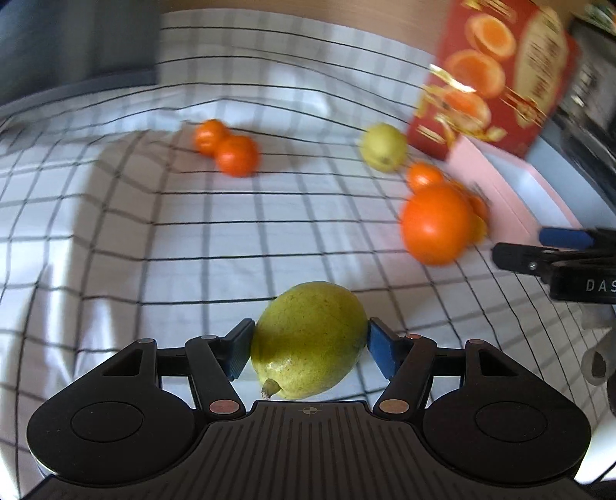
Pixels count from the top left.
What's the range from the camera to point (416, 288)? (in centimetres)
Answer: Roughly 23.2 centimetres from the viewpoint.
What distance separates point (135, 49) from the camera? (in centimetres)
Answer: The camera is 18.5 centimetres from point (135, 49).
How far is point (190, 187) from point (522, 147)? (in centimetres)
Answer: About 51.9 centimetres.
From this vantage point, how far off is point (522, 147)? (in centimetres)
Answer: It's about 37.6 centimetres away.
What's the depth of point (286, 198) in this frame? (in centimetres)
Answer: It's 27.2 centimetres away.
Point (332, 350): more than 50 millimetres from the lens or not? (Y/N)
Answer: Y
